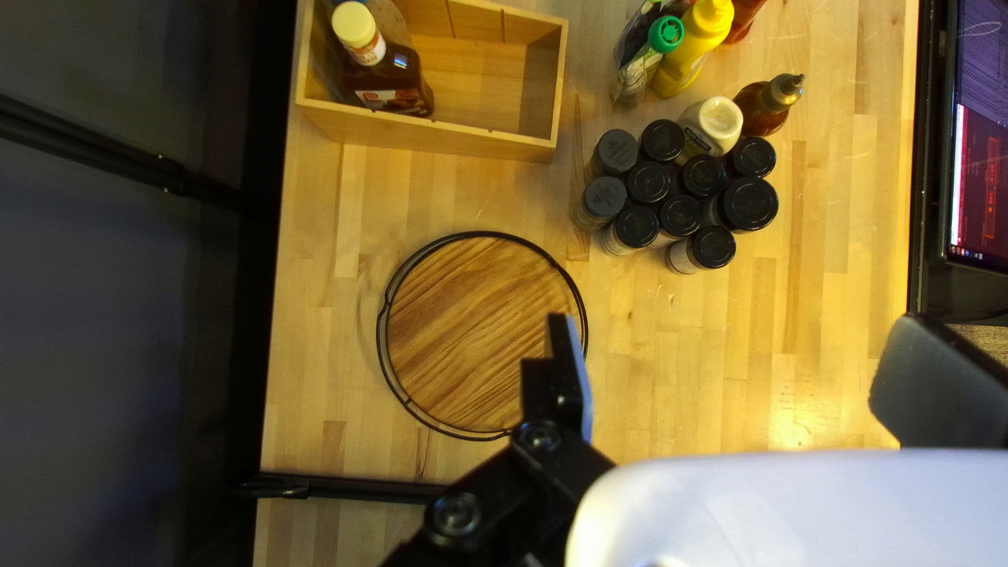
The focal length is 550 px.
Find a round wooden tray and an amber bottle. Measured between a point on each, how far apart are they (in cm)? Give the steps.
Round wooden tray: at (474, 292), depth ~ 64.8 cm
Amber bottle: at (764, 99), depth ~ 53.7 cm
Offset across the image ~ 34.4 cm
Depth offset = 64.8 - 53.7 = 11.1 cm
Straight-line distance = sqrt(offset across the image**2 + depth offset**2) = sqrt(34.4**2 + 11.1**2) = 36.1 cm
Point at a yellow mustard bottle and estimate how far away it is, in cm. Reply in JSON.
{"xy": [673, 75], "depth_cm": 62.1}
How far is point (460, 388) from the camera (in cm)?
64.6
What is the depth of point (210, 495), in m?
0.815
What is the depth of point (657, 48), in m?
0.530
